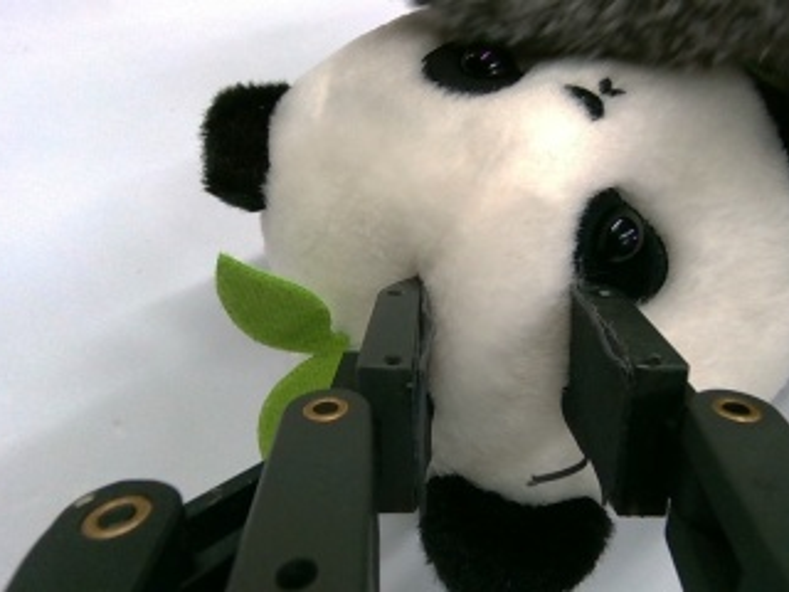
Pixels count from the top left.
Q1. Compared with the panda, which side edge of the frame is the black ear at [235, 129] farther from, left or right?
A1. right

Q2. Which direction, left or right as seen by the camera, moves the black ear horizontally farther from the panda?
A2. left

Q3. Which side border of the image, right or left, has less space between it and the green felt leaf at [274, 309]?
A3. left

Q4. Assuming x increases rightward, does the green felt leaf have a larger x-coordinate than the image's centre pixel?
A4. no

